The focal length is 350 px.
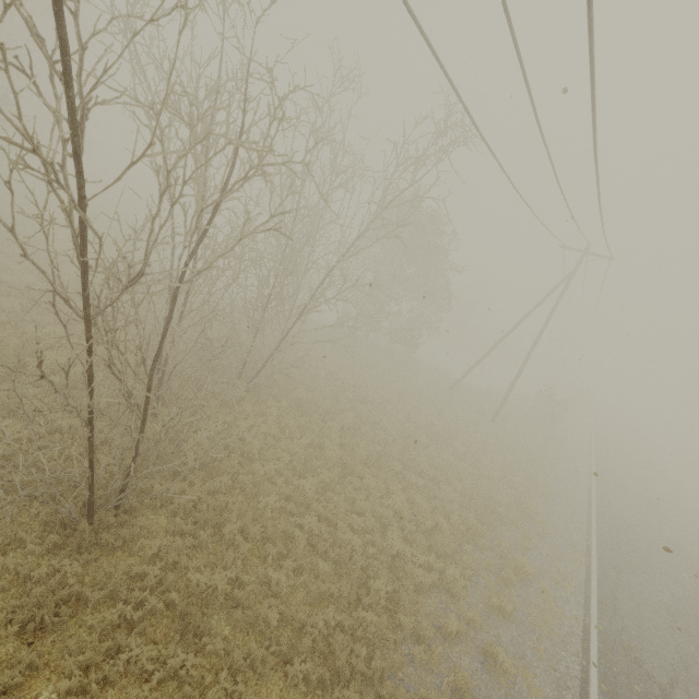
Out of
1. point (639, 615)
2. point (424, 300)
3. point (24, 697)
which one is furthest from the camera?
point (424, 300)

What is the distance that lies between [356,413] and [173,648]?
38.5 ft

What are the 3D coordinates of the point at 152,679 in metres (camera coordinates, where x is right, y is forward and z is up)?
(-3.09, 5.48, -5.18)

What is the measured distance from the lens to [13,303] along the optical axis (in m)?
12.2

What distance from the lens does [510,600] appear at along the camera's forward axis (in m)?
9.91

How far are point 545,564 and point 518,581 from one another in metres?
2.13

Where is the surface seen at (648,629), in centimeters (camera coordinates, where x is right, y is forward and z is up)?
(931, 1090, -874)

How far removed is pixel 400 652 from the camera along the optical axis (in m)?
7.11

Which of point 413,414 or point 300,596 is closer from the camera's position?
point 300,596

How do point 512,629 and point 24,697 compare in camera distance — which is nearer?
point 24,697

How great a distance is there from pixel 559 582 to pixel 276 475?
388 inches

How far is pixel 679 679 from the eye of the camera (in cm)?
954

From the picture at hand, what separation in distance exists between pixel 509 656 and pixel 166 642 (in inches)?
300

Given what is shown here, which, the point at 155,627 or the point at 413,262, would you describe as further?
the point at 413,262

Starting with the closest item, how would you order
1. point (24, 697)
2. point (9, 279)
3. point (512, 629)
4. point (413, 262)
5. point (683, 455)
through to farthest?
point (24, 697), point (512, 629), point (9, 279), point (413, 262), point (683, 455)

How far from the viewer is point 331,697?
20.5ft

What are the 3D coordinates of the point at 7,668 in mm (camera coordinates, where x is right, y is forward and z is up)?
(-4853, 4953, -4527)

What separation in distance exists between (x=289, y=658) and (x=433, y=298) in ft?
76.5

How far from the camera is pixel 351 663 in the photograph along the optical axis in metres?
6.88

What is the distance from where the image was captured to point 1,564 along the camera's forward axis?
5.80 meters

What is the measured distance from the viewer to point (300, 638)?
6.86 meters

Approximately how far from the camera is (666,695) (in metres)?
8.91
